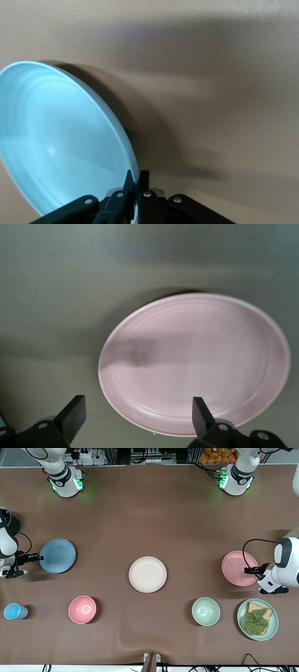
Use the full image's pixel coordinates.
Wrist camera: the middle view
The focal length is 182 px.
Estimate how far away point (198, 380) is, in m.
0.224
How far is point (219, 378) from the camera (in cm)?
22.1
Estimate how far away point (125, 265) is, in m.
0.163
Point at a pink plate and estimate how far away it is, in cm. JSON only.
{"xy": [196, 364], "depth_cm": 21.2}
